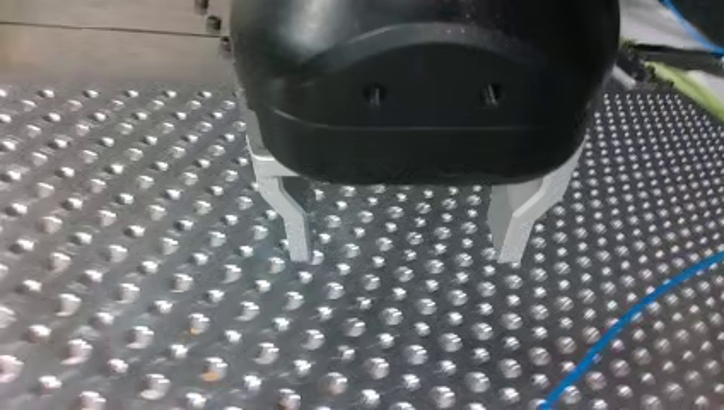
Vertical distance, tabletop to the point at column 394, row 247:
0.0 inches
